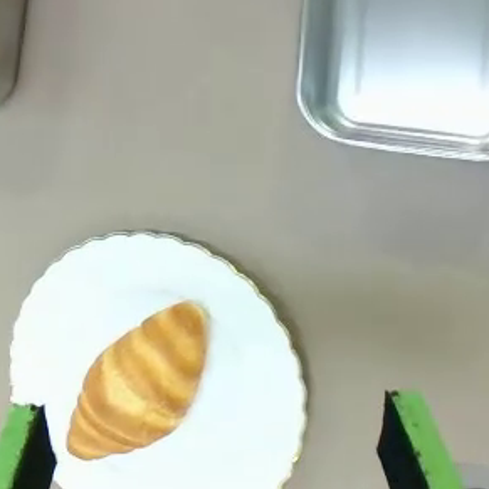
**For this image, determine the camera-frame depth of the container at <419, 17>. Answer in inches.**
12.9 in

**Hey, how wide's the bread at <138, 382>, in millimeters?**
68 mm

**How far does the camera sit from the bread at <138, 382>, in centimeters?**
37.9 cm

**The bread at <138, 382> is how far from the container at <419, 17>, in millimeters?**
285 mm

